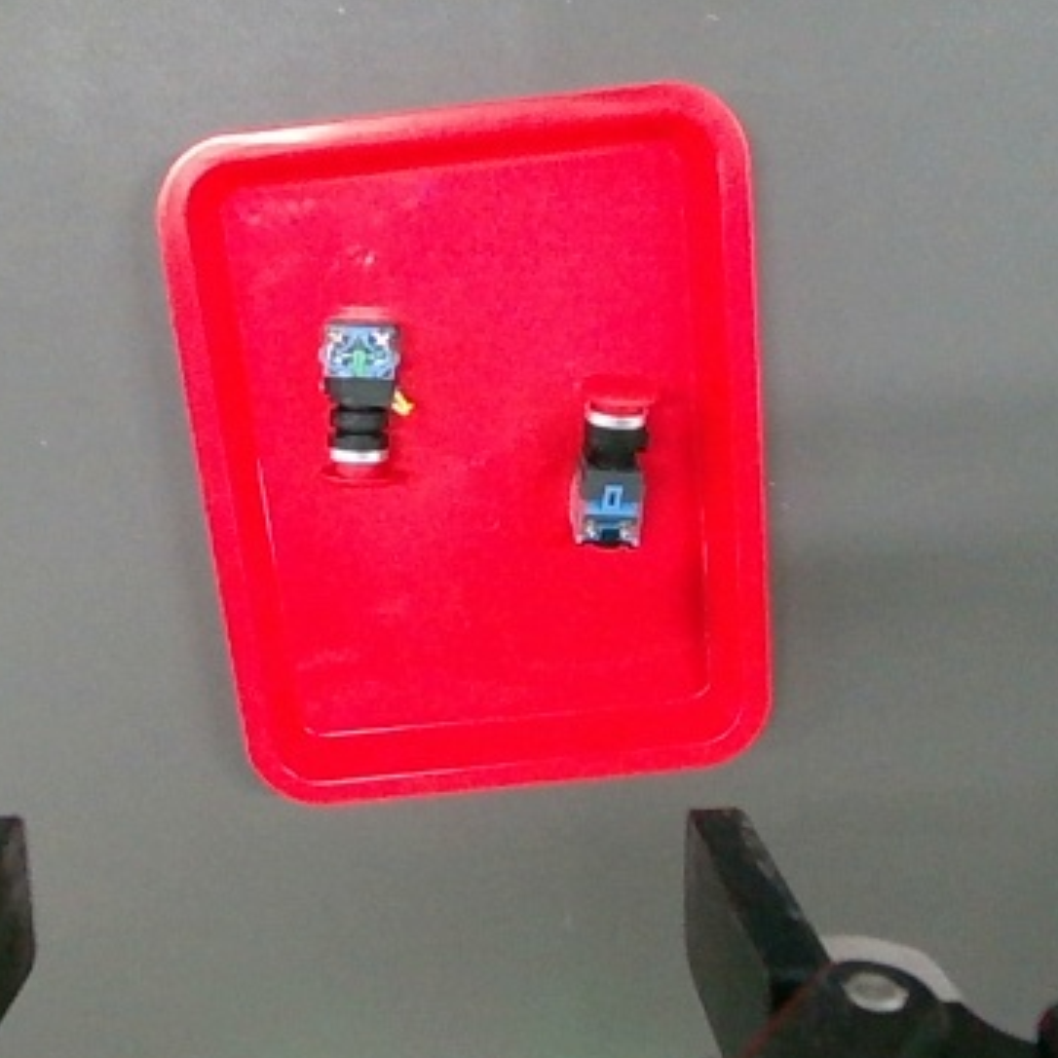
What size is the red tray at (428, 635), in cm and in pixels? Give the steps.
True size: about 33.5 cm
Edges: (444, 108), (519, 782)
Apparent size = sqrt((519 - 444)^2 + (782 - 108)^2) = 678 px
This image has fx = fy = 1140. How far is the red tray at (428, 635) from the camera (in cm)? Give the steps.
Distance from the camera = focal length * true size / apparent size = 1140 * 33.5 / 678 = 56.3 cm
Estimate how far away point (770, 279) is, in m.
0.541
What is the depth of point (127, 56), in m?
0.515
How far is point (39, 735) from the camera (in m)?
0.601
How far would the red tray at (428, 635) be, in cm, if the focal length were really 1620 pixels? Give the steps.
Distance from the camera = focal length * true size / apparent size = 1620 * 33.5 / 678 = 80.0 cm
